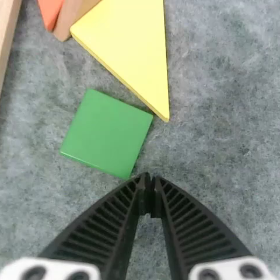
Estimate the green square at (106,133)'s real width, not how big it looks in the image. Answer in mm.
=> Approximately 34 millimetres
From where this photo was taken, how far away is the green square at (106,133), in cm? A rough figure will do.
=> Approximately 13 centimetres
